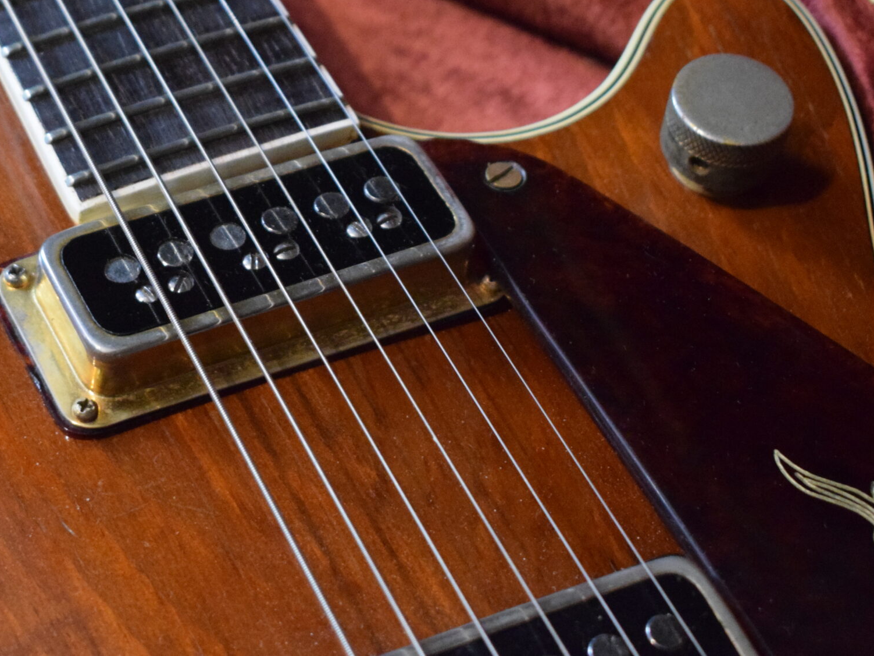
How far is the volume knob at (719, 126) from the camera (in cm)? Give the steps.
Edges: (725, 53), (725, 198)
Real size ≈ 2.6 cm
Size in pixels = 198 - 53 = 145 px
Focal length ≈ 2600 px
Distance = focal length · real size / size in pixels = 2600 · 2.6 / 145 = 46.6 cm
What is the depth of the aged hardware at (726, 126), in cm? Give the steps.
Edges: (726, 53), (726, 197)
Real size ≈ 2.6 cm
Size in pixels = 197 - 53 = 144 px
Distance = focal length · real size / size in pixels = 2600 · 2.6 / 144 = 46.9 cm
